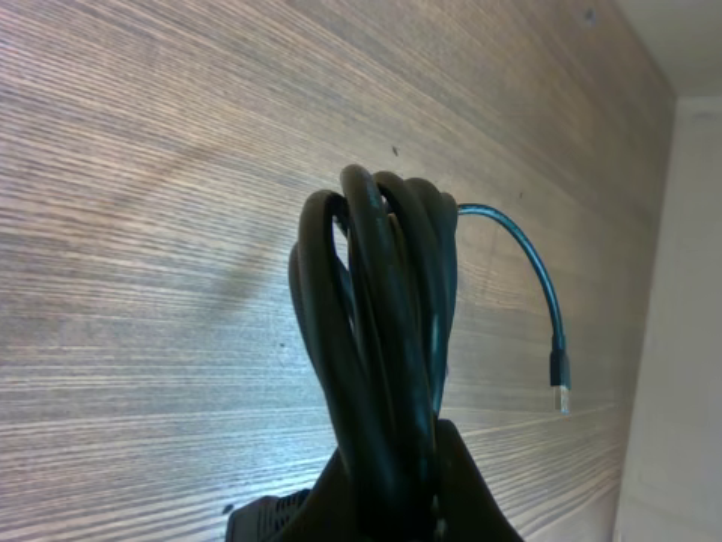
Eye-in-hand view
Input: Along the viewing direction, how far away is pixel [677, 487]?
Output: around 68.4 centimetres
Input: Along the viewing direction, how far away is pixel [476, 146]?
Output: around 41.0 centimetres
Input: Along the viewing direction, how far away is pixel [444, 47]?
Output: around 37.3 centimetres
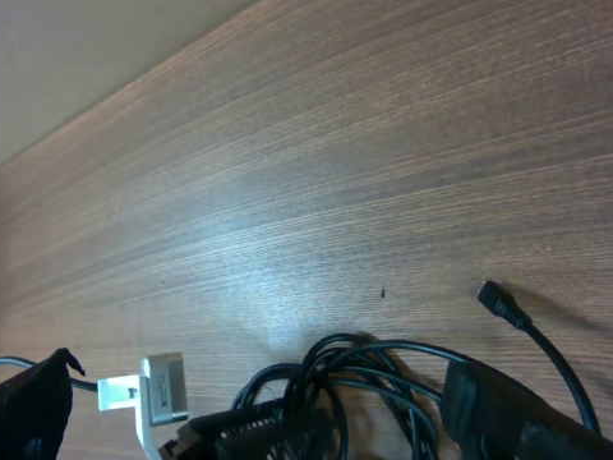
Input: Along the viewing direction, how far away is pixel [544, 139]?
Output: around 27.4 centimetres
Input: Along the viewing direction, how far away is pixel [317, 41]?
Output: around 37.0 centimetres
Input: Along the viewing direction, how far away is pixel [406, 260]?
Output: around 30.8 centimetres
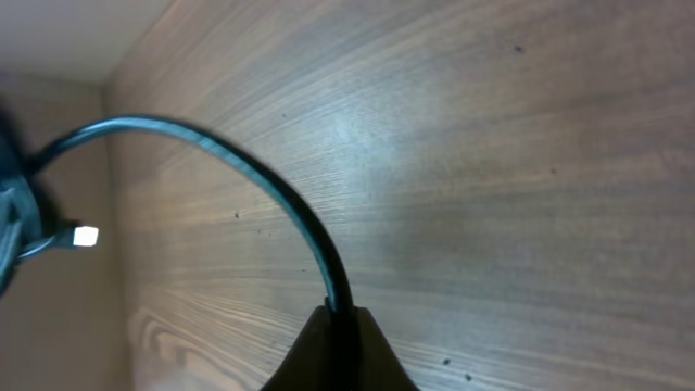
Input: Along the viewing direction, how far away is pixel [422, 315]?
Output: around 31.0 centimetres
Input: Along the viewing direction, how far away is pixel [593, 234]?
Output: around 22.3 centimetres
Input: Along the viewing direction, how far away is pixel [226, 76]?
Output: around 49.8 centimetres
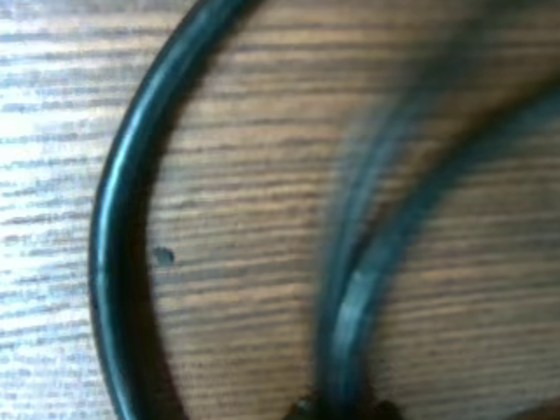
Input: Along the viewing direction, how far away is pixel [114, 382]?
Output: around 9.3 centimetres
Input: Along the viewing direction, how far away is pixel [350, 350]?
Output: around 9.5 centimetres
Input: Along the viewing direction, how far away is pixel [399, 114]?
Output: around 8.9 centimetres
